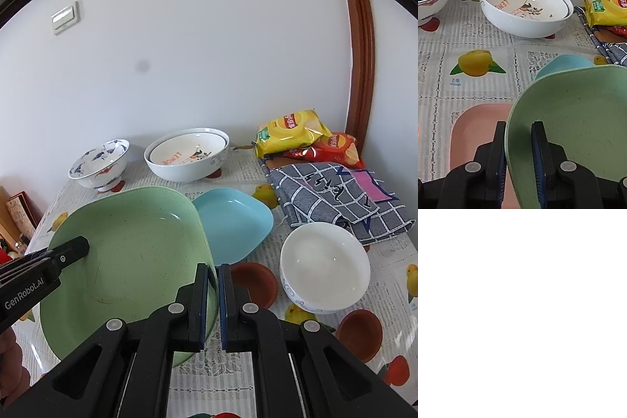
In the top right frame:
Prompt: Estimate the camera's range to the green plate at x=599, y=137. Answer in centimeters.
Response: ~14.6 cm

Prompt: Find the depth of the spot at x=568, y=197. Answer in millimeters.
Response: ~72 mm

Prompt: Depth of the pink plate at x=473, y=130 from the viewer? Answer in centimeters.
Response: ~25.0 cm

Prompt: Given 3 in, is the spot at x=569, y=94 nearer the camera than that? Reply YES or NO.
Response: NO

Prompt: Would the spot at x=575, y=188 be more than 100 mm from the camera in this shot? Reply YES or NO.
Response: NO

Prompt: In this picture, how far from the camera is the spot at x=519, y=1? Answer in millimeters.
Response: ~436 mm

